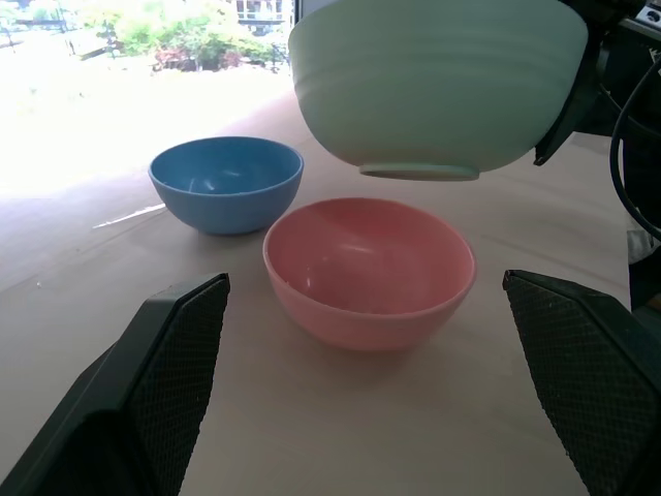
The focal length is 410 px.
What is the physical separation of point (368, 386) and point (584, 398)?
0.555ft

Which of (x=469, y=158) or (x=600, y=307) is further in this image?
(x=469, y=158)

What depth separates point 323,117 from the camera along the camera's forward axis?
17.6 centimetres

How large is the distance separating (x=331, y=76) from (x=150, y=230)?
0.261m

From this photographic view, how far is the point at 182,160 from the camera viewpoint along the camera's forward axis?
0.377m

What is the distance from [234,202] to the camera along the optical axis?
0.310 metres

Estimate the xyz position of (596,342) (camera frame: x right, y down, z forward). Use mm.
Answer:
(45, 16, 69)

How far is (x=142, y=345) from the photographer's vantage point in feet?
0.215

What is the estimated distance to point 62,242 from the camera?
1.125 feet

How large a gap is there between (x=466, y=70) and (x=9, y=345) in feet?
0.969

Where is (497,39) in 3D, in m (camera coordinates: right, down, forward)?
(0.059, -0.075, 0.143)

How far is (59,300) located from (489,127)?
29.5 cm

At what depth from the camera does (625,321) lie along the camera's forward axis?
0.226 ft

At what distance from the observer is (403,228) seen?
303 mm

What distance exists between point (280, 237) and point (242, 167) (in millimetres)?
151

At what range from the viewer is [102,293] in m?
0.291

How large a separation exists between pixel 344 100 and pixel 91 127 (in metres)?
0.553

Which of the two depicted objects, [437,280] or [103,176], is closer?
[437,280]

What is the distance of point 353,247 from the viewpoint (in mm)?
329

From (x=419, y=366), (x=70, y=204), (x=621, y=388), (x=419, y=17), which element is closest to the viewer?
(x=621, y=388)

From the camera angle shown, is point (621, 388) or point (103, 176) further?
point (103, 176)

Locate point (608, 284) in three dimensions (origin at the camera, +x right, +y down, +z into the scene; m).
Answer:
(0.225, 0.028, 0.327)

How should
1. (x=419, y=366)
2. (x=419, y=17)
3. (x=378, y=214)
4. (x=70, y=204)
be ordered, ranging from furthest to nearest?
(x=70, y=204) > (x=378, y=214) > (x=419, y=366) > (x=419, y=17)
